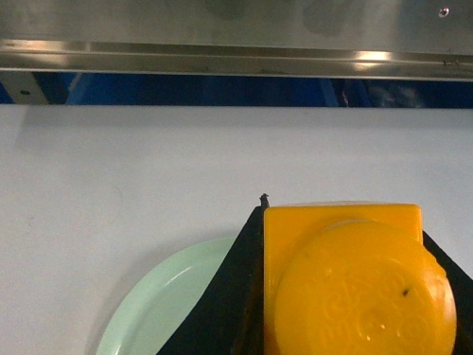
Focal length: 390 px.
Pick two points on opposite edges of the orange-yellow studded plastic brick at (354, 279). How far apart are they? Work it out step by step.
Real size ≈ 3.2 cm
Endpoints: (265, 279), (446, 279)
Size in the image = 446 − 265 = 181 px
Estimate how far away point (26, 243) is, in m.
0.313
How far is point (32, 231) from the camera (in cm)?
32.0
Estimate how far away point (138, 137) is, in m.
0.395
